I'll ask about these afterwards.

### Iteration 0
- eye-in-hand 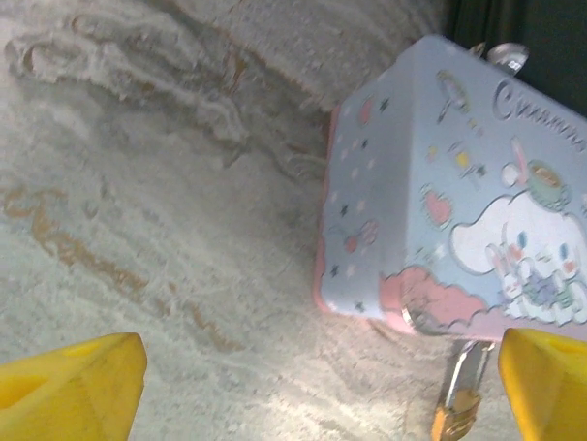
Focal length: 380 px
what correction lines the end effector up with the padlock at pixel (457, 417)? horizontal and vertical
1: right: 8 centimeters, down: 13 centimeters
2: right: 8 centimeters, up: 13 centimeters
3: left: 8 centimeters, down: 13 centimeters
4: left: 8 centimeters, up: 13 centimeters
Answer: 1
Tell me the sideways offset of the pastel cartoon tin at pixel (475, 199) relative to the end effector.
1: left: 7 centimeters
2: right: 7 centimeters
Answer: 2

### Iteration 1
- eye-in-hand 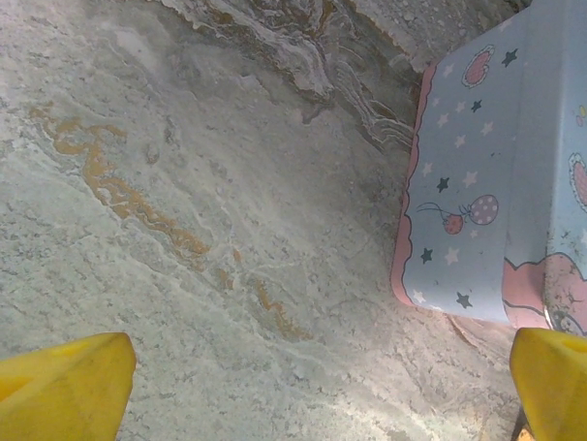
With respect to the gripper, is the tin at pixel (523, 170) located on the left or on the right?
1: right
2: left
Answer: 1
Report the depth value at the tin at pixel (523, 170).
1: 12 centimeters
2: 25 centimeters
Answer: 1

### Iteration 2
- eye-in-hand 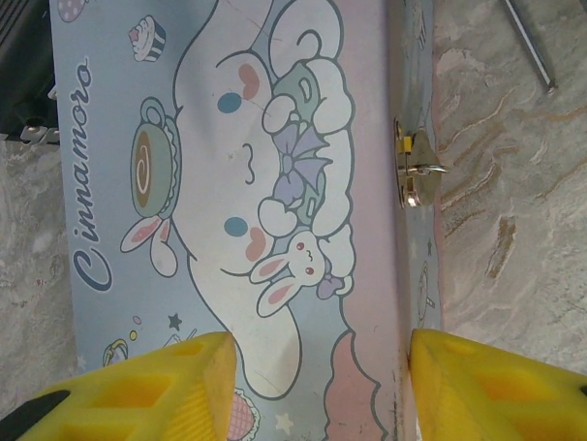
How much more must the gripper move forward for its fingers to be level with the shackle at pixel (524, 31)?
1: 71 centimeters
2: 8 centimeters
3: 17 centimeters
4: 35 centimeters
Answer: 2
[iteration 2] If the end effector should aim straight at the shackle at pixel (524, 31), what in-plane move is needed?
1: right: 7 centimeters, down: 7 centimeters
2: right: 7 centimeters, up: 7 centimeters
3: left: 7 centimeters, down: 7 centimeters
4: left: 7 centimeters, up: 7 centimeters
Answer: 2
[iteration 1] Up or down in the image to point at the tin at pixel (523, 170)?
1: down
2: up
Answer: 2
